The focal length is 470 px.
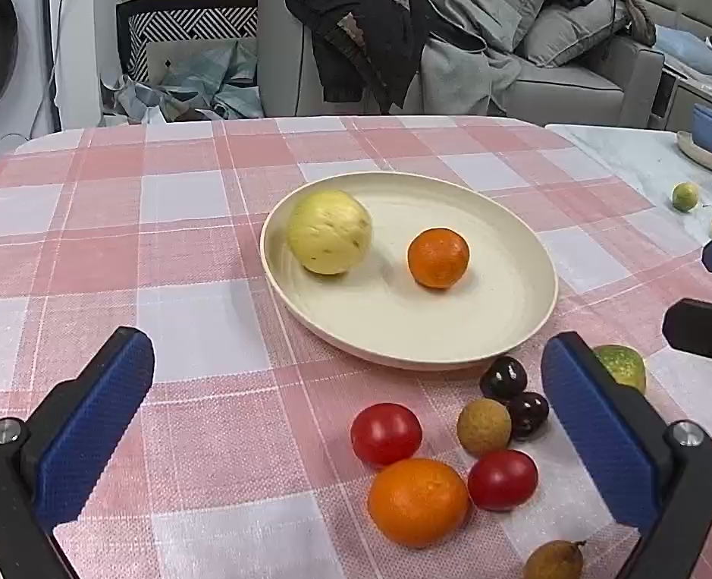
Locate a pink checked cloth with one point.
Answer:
(177, 253)

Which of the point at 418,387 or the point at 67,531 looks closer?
the point at 67,531

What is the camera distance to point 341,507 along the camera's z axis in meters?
0.191

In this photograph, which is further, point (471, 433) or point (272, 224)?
point (272, 224)

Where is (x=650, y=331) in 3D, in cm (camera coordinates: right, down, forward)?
(21.5, 4.1, 29.3)

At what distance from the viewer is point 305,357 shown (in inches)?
9.99

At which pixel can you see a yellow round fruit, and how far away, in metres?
(329, 231), 0.274 metres

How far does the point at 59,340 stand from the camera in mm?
228

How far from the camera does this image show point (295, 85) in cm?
103.5

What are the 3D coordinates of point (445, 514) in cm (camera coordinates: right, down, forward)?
(3.5, 9.0, 16.7)

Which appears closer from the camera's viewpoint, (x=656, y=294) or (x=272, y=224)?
(x=272, y=224)

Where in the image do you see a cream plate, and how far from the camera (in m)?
(481, 328), 0.281 m

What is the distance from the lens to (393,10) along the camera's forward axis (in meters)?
0.858

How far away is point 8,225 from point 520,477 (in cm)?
37.7

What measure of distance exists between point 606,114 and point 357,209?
1430mm

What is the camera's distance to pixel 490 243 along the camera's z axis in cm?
34.4

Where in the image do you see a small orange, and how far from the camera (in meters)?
(437, 258), 0.283 meters

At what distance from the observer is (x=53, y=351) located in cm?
22.2

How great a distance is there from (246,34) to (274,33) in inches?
14.22

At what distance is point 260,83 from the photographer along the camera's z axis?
143.7cm

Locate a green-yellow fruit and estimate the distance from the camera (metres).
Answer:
(621,364), 0.208 metres

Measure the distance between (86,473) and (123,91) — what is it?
1270 mm
